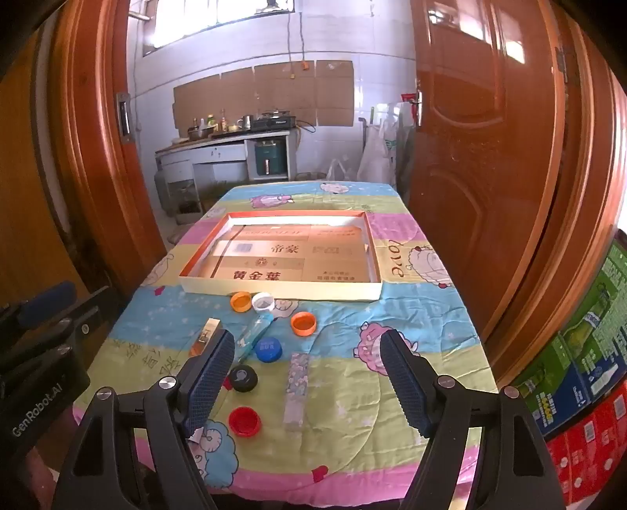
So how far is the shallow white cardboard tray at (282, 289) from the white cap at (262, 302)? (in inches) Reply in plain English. approx 1.3 inches
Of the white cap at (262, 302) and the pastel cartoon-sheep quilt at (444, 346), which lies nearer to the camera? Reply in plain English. The pastel cartoon-sheep quilt is closest.
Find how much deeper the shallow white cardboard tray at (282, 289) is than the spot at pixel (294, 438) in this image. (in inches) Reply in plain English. 5.5 inches more distance.
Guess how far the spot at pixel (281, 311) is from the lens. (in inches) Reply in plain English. Around 12.5 inches.
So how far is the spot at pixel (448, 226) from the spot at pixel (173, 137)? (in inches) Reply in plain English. Somewhere around 103.5 inches.
